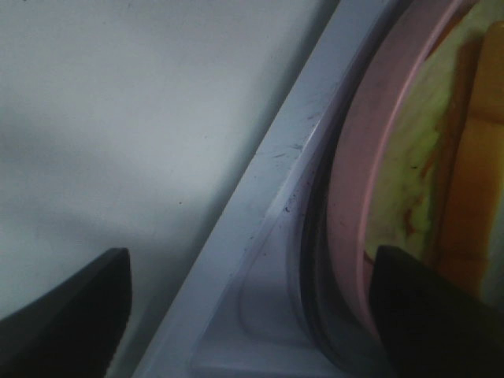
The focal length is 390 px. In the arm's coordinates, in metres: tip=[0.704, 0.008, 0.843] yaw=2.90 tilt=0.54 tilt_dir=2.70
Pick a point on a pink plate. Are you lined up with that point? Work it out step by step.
Pink plate: pixel (382, 90)
Where the gripper would land: (153, 166)
Gap right in the image ≈ 0.074 m
Gap up in the image ≈ 0.043 m
Image right, in the arm's axes = (cos(yaw), sin(yaw)) = (cos(2.90), sin(2.90)) = (-0.971, 0.239)
Image up, in the arm's axes = (-sin(yaw), cos(yaw)) = (-0.239, -0.971)
Move = gap right * image right + gap up * image up = 0.074 * (-0.971, 0.239) + 0.043 * (-0.239, -0.971) = (-0.082, -0.024) m
New position = tip + move = (0.704, 0.008) + (-0.082, -0.024) = (0.622, -0.016) m
Distance to move = sqrt((-0.082)^2 + (-0.024)^2) = 0.085 m
Lined up (within 0.02 m)? 0.085 >= 0.02, so no
